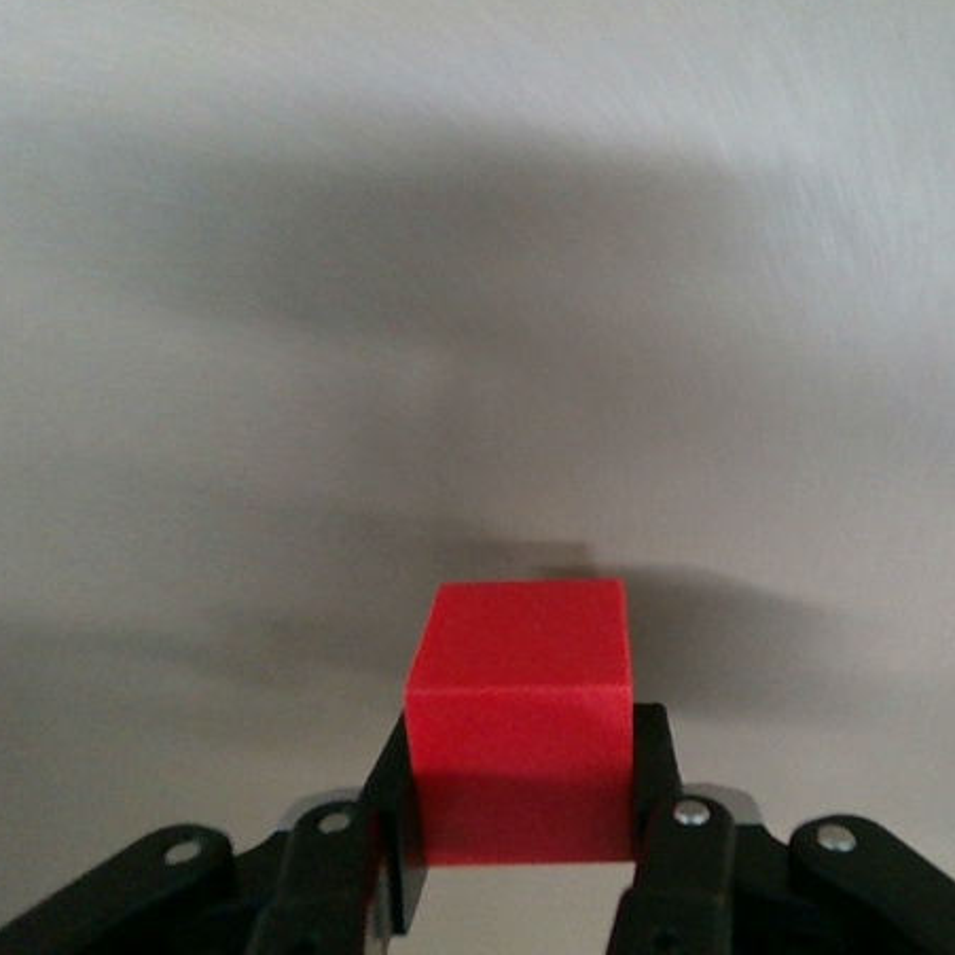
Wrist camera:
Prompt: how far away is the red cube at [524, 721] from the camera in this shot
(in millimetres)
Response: 123 millimetres.

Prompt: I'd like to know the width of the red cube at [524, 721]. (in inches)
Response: 1.4 inches.

